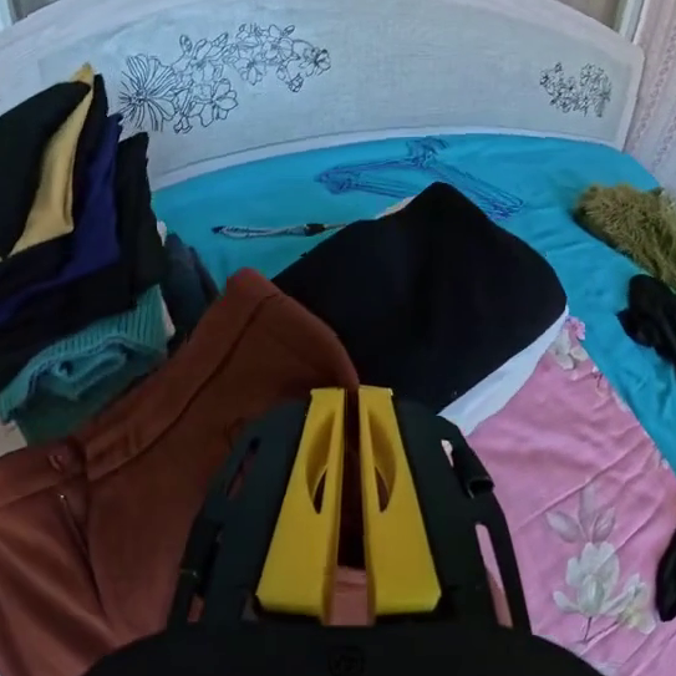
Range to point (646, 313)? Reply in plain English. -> The camera is separated from point (646, 313) by 445 millimeters.
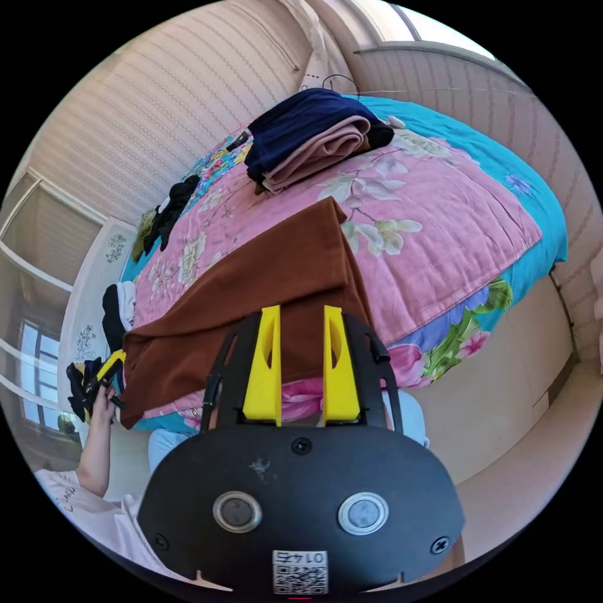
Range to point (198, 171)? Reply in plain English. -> The camera is separated from point (198, 171) by 861 millimeters.
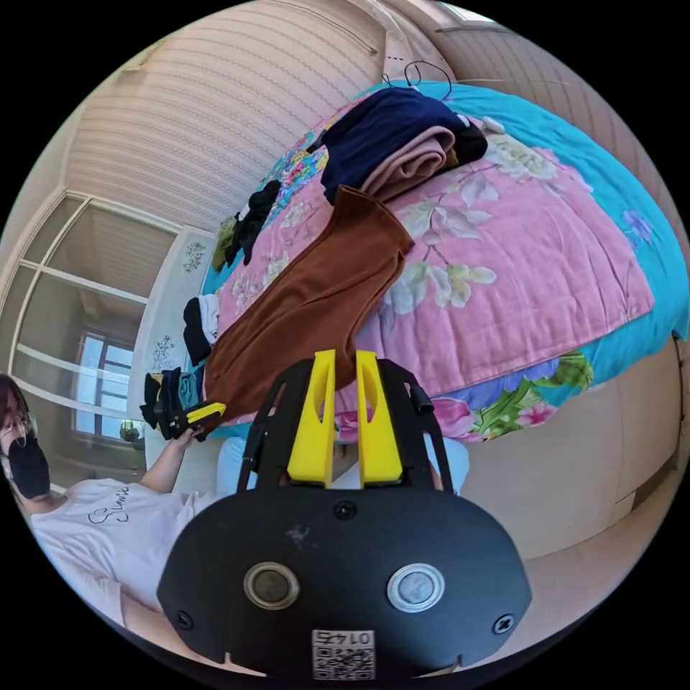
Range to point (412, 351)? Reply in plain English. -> The camera is separated from point (412, 351) by 243 millimeters.
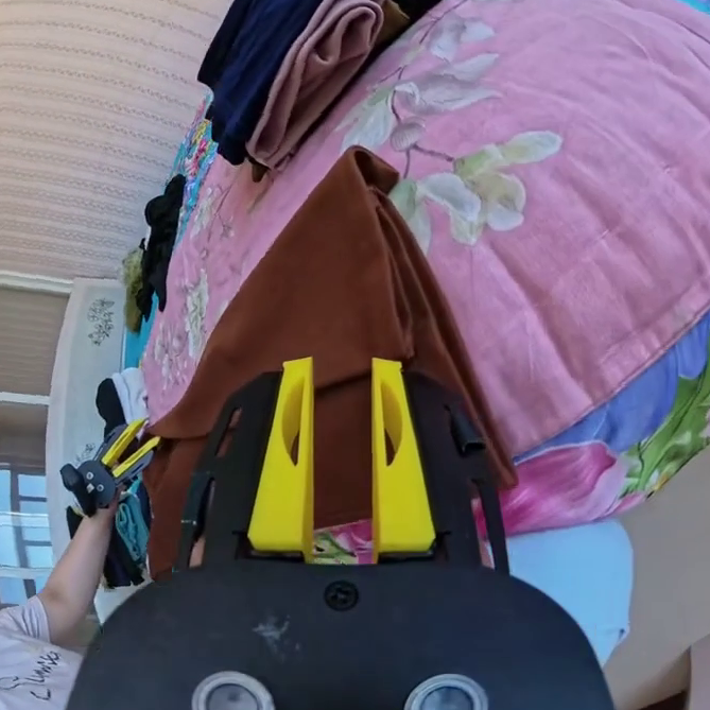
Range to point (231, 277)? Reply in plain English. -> The camera is separated from point (231, 277) by 375 millimeters.
